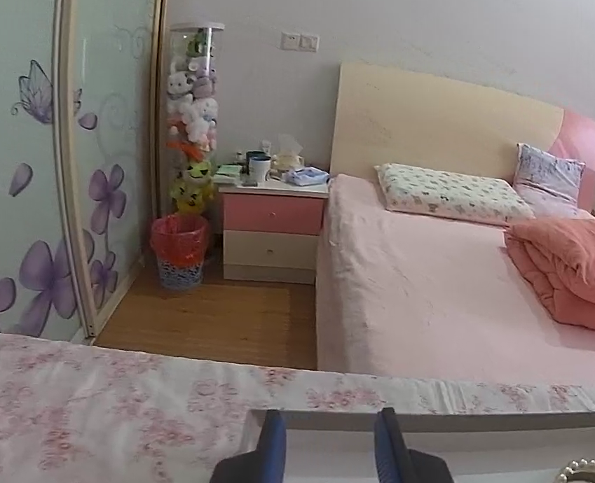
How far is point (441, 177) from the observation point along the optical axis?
6.102 ft

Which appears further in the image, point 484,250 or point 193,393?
point 484,250

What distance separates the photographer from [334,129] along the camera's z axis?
77.79 inches

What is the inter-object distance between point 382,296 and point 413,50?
1403mm

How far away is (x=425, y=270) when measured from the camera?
4.017 ft

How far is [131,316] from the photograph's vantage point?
5.431 ft

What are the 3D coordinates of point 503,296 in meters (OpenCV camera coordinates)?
(0.585, 0.142, 1.121)

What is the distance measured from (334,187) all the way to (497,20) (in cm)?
122.9

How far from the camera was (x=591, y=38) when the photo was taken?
69.76 inches

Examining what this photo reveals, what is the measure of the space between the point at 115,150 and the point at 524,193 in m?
1.832

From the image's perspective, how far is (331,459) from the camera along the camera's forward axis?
0.777 ft

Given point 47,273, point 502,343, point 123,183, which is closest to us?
point 502,343

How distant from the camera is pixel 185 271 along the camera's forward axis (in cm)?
183.9

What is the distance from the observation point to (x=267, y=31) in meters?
1.893

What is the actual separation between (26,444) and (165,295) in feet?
5.429

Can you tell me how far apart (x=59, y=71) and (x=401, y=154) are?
4.967 ft

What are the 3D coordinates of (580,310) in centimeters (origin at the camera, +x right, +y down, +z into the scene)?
(76.7, 15.9, 97.8)

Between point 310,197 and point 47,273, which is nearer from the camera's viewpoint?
point 47,273

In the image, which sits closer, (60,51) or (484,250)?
(60,51)

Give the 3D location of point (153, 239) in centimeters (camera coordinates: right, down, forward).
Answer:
(-62.5, -2.3, 181.3)

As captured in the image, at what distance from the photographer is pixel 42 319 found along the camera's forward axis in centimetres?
118.1

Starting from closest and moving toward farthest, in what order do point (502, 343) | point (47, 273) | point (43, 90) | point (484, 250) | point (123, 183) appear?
point (502, 343) → point (43, 90) → point (47, 273) → point (484, 250) → point (123, 183)

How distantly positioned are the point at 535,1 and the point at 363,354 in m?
2.062
